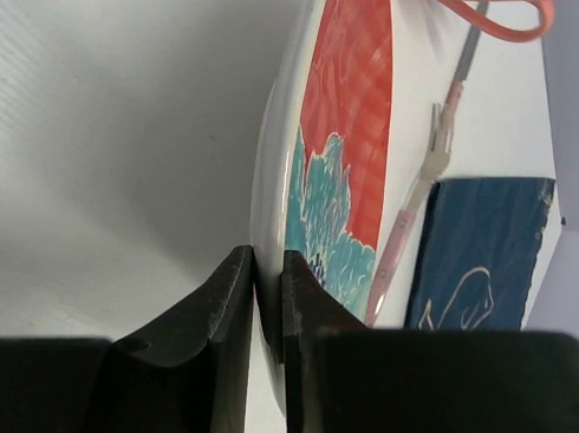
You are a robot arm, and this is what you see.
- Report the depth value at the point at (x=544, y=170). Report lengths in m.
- 0.719 m
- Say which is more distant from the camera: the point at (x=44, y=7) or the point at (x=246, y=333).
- the point at (x=44, y=7)
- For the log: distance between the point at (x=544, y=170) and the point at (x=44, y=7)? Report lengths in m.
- 0.740 m
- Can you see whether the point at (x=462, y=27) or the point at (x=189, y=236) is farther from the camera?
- the point at (x=462, y=27)
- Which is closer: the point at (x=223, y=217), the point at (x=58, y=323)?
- the point at (x=58, y=323)
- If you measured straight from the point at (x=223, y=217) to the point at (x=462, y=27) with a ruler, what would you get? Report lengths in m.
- 0.300 m
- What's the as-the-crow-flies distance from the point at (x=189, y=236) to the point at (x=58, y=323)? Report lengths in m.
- 0.072 m
